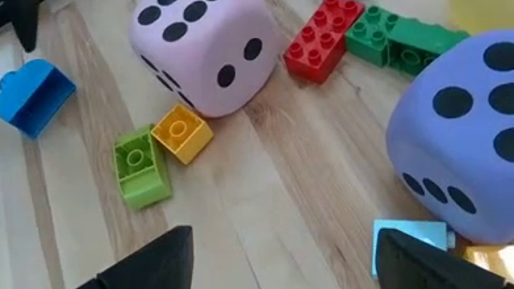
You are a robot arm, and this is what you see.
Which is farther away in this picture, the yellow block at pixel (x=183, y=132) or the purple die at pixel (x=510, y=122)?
yellow block

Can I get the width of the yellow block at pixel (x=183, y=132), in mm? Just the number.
39

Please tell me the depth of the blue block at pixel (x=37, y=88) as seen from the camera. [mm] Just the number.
369

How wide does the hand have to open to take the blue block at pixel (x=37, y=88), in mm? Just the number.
54

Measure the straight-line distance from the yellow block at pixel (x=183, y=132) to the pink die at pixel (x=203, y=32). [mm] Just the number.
79

